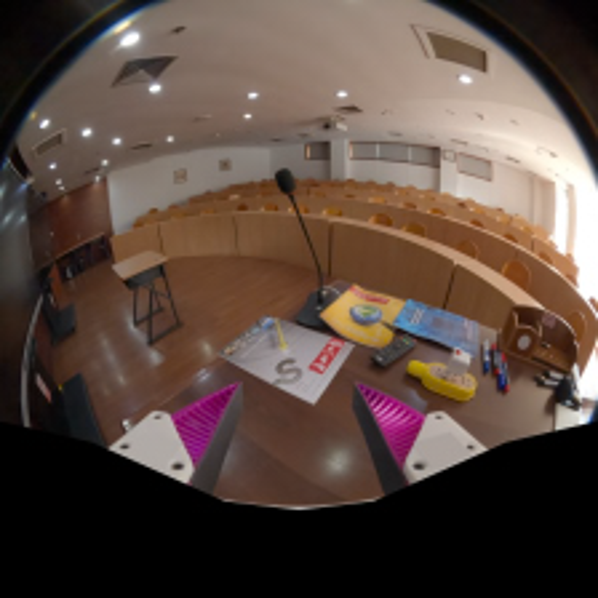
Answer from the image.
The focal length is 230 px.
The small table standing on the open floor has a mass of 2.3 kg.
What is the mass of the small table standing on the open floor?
The small table has a mass of 2.3 kg.
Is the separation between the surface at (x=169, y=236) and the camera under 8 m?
Yes.
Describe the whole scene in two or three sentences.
This is a wide fisheye view of a lecture hall with curved rows of wooden seating and bright ceiling lights. In the foreground, a desk holds a microphone, printed papers, a remote control, a yellow object and some pens. Two gripper fingers reach in from the bottom of the view.
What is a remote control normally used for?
It is used to operate a device such as a projector or television from a distance.
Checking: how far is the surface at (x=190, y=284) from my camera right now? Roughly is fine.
Roughly 3.1 m.
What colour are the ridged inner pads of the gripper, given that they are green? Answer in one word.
Magenta.
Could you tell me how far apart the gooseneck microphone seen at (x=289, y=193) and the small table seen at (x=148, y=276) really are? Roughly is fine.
Roughly 2.0 m.
